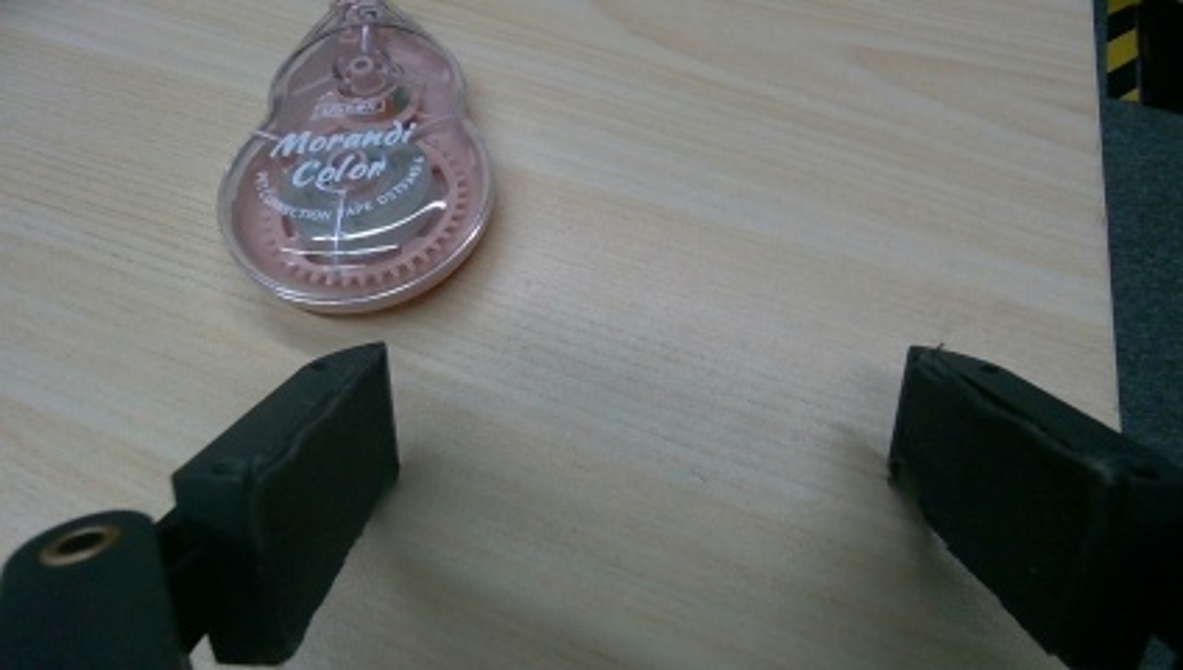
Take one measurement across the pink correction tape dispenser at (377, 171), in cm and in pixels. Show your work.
Actual size ≈ 4.9 cm
Opposite edges: (267, 116), (484, 225)
Size in pixels = √((484 − 267)² + (225 − 116)²) = 243 px
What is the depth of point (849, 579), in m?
0.094
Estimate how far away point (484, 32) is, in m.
0.156
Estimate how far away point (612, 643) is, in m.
0.089
